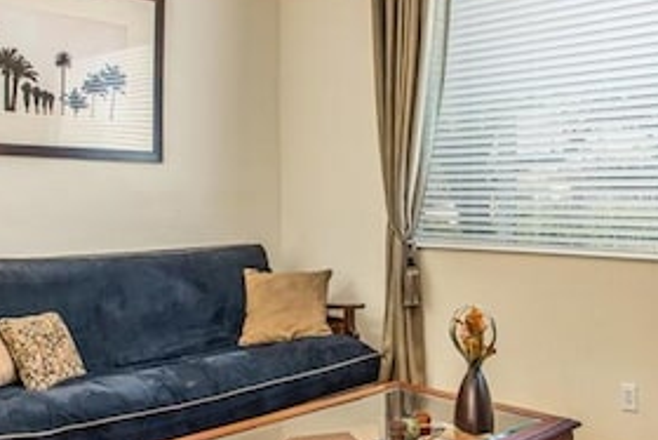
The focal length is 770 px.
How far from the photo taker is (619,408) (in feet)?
10.6

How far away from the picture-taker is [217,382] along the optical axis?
3.20 m

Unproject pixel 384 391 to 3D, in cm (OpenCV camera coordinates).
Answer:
(21, 65, 293)

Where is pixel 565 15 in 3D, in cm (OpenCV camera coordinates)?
(107, -93, 341)

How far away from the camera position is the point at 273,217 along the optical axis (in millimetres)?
4748

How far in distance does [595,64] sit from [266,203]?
216cm

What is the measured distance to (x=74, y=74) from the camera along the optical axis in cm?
383

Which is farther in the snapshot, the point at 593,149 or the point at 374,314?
the point at 374,314

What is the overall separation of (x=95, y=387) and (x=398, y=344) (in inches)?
62.0

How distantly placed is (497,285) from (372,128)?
1.15m

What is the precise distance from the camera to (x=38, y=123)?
3732 mm

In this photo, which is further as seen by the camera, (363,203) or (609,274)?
(363,203)

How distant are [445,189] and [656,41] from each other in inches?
49.3

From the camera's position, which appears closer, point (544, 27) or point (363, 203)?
point (544, 27)

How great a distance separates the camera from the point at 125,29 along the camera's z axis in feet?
13.2

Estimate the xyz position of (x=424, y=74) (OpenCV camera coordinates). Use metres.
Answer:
(0.48, -0.73, 3.81)

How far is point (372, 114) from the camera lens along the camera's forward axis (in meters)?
4.23

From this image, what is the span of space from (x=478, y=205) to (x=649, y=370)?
1113 mm

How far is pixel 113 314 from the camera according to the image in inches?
143

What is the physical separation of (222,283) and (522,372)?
1583 mm

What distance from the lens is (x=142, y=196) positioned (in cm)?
413
